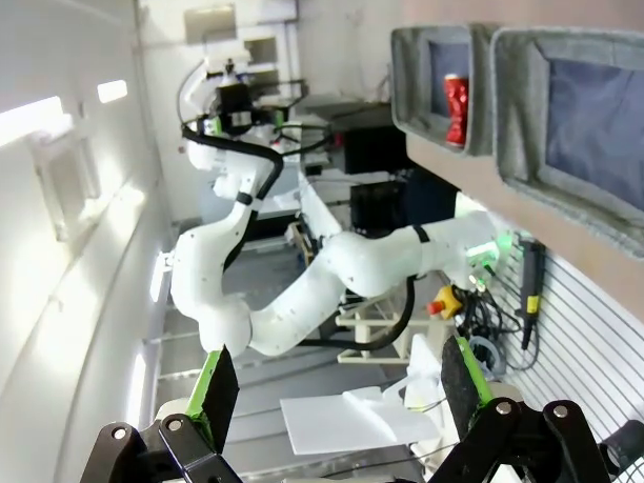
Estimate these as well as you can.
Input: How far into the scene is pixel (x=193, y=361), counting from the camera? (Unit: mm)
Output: 3531
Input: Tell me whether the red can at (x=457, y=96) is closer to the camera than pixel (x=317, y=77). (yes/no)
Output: yes
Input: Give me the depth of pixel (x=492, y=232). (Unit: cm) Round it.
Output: 86
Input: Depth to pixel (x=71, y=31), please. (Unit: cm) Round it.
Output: 249
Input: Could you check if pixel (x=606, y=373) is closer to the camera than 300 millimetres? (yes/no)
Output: no
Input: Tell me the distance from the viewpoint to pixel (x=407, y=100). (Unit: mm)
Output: 799
